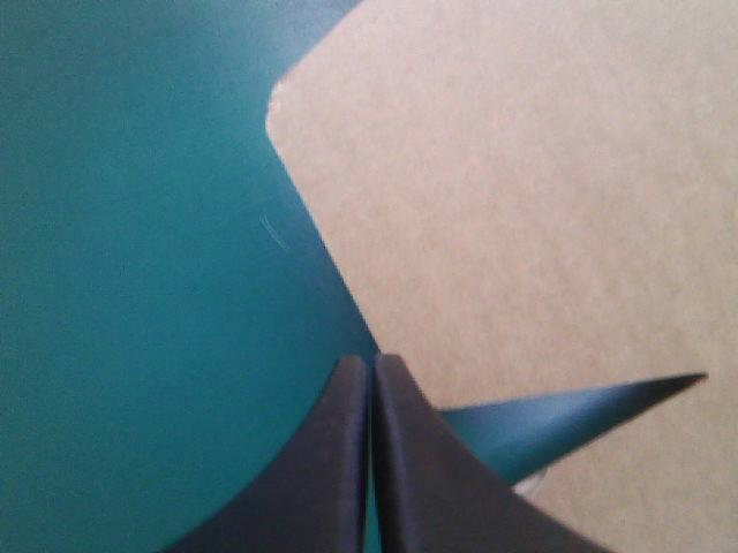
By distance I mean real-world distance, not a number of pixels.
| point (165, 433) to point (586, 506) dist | 16.4 centimeters |
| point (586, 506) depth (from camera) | 21.3 centimeters |
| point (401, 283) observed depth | 23.2 centimeters |
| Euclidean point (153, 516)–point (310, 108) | 17.8 centimeters |
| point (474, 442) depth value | 22.0 centimeters |
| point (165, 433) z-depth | 23.0 centimeters |
